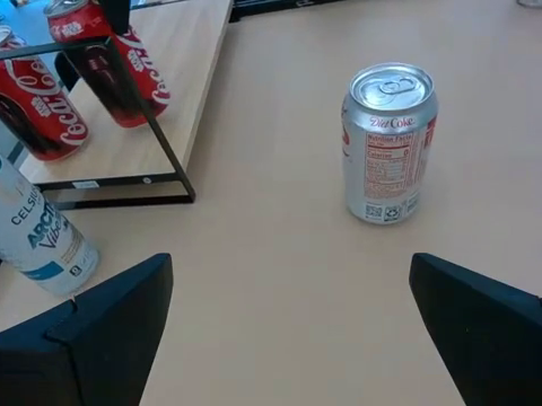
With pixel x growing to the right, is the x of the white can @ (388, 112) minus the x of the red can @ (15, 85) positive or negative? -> positive
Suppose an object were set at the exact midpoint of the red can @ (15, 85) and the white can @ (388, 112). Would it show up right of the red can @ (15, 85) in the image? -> yes
